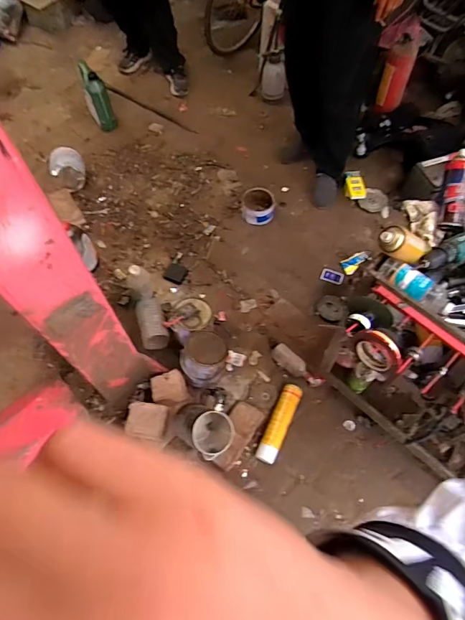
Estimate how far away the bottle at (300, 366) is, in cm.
157.5
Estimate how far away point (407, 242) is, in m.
0.88
